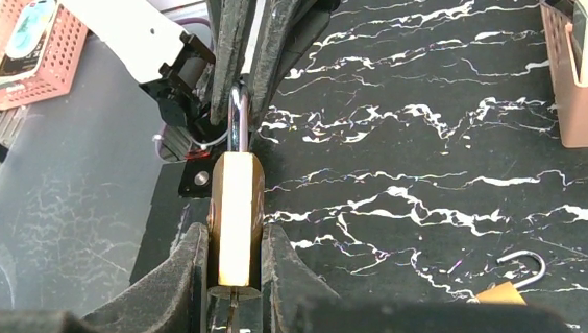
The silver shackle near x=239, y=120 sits 15 cm from the camera.
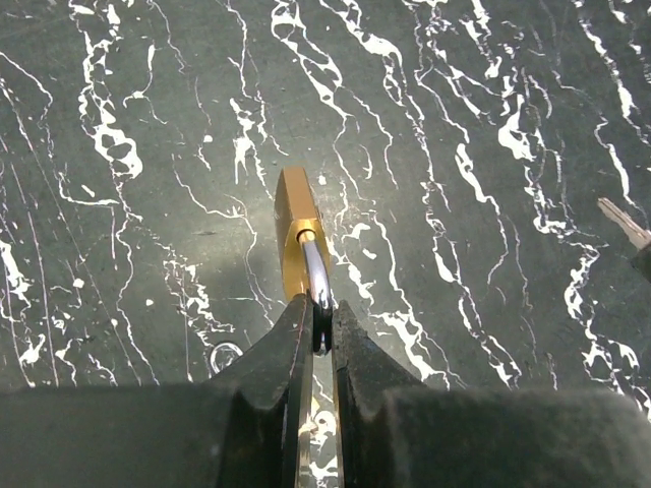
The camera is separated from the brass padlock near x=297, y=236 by 15 cm.
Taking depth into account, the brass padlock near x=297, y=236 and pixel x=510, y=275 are 27 cm apart.
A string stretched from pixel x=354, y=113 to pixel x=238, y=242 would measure 14 cm.
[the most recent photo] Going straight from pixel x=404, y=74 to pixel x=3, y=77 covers 29 cm.
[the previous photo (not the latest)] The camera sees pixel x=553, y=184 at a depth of 43 cm.
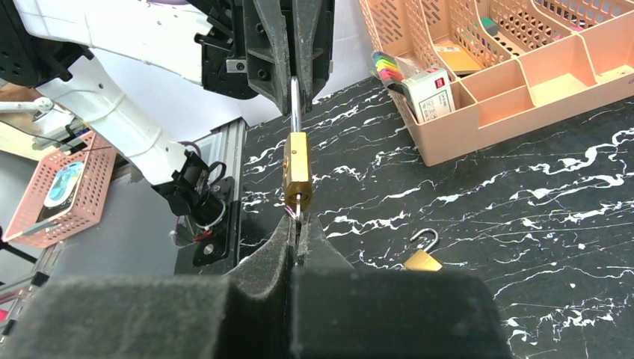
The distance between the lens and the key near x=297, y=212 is 14 cm.
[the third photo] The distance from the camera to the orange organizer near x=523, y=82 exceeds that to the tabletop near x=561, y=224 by 8 cm.
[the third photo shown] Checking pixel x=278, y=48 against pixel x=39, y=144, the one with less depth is pixel x=278, y=48.
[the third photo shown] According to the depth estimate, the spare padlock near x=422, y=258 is 40 cm from the camera.
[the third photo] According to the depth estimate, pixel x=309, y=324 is 3 cm from the camera.
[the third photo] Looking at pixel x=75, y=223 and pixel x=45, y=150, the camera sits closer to pixel x=75, y=223.
